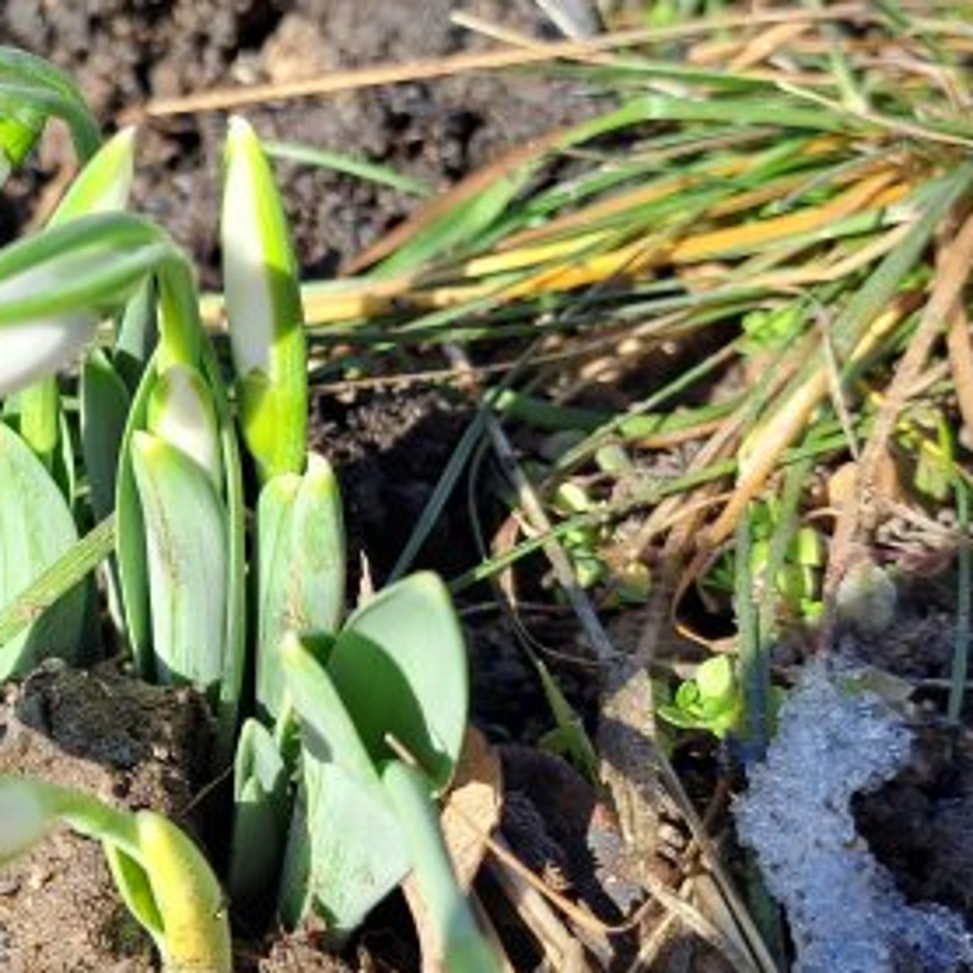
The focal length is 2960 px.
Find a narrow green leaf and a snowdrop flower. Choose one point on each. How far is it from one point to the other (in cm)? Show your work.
Narrow green leaf: pixel (337, 810), depth ~ 28.0 cm
Snowdrop flower: pixel (250, 253), depth ~ 27.2 cm
Difference across the image ~ 5.3 cm
Depth difference = 28.0 - 27.2 = 0.8 cm
Distance = sqrt(difference across the image**2 + depth difference**2) = sqrt(5.3**2 + 0.8**2) = 5.4 cm
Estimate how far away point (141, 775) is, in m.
0.290
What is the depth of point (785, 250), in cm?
38.1
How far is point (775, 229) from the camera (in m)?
0.385
